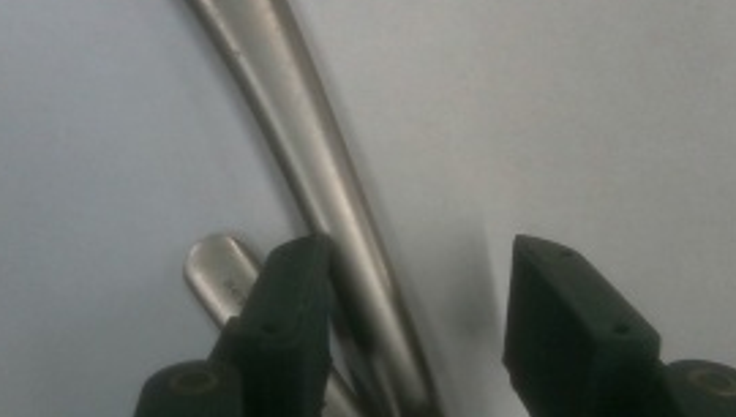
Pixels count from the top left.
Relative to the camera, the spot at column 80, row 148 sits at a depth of 11.2 centimetres.
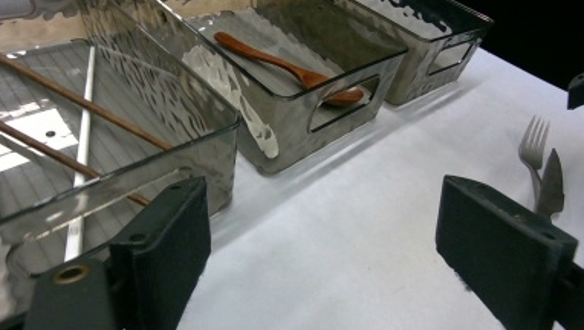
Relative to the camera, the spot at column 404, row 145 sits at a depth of 31.8 centimetres.
